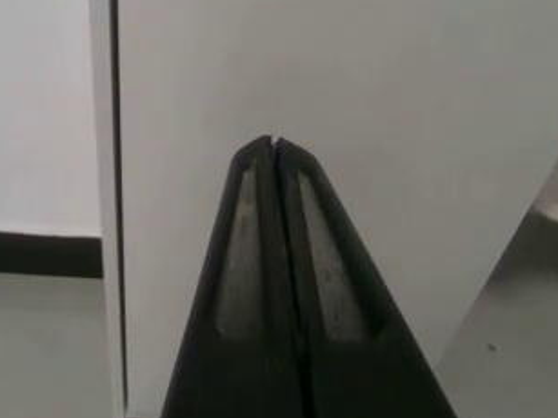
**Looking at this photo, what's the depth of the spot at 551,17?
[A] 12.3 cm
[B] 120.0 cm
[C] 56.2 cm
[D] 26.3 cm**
D

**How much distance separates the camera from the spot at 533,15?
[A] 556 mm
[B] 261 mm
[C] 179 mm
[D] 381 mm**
B

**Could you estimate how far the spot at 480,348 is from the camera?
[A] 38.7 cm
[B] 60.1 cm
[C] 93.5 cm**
B

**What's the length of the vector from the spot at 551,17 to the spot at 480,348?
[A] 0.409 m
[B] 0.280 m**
A

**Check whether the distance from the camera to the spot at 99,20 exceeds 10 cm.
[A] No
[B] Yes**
B

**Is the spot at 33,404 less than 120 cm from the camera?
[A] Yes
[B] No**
A

